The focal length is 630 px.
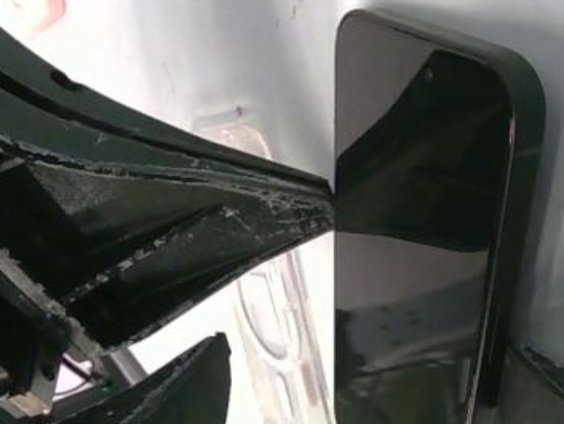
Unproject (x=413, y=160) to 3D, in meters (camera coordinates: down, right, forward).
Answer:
(-0.012, 0.030, 0.142)

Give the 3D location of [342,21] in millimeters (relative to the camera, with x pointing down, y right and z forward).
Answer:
(-46, 15, 156)

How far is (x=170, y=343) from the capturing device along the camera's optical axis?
1.392ft

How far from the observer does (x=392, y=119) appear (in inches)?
5.73

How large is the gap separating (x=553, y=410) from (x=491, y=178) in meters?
0.047

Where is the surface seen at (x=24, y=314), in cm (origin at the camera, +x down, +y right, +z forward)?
(2.8, -7.0, 17.9)

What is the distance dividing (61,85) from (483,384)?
0.434 feet

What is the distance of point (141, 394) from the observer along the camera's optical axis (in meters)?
0.106

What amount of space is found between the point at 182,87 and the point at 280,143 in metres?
0.081

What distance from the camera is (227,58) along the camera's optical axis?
0.237m

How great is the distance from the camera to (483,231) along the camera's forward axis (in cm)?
12.5

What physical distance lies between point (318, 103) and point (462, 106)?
7.3cm

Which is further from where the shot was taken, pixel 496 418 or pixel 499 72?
pixel 496 418

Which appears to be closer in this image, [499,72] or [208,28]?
[499,72]

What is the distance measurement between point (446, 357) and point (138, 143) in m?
0.096

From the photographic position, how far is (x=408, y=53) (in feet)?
0.442

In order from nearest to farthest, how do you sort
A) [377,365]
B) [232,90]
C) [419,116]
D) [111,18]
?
[419,116] → [377,365] → [232,90] → [111,18]

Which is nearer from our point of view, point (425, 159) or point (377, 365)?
point (425, 159)

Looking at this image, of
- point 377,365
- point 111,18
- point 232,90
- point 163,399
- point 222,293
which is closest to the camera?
point 163,399

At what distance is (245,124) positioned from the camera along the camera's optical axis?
0.779 feet

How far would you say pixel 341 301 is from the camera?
19.0 cm

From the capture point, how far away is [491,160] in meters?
0.119

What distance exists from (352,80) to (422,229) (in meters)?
0.041
